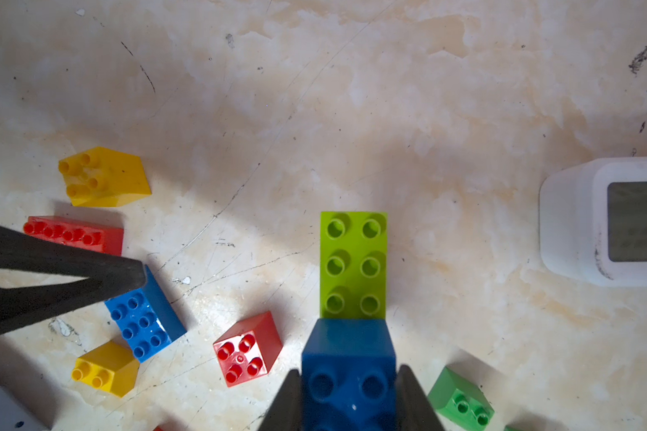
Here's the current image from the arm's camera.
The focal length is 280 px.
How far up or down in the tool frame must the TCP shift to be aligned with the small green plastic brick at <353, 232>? up: 1.1 inches
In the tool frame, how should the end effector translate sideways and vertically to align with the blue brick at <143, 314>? left: 6.1 inches, down: 2.6 inches
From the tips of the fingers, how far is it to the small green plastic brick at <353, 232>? 2.4 inches
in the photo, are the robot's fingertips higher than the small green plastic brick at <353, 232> no
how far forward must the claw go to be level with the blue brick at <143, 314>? 4.1 inches
